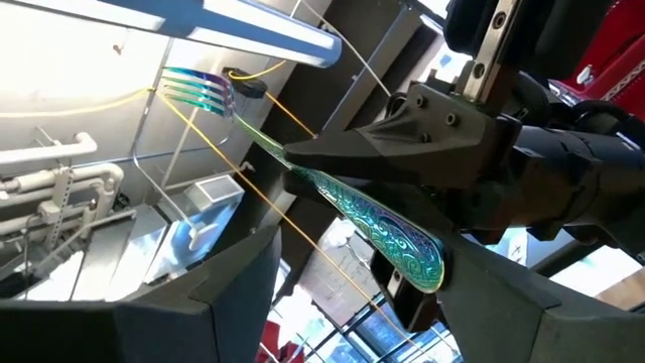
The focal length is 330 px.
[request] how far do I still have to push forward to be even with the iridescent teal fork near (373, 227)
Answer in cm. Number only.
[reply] 0.5
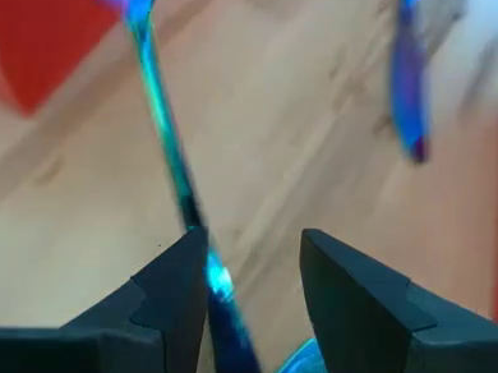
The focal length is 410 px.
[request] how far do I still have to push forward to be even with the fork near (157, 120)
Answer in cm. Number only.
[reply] 9.6
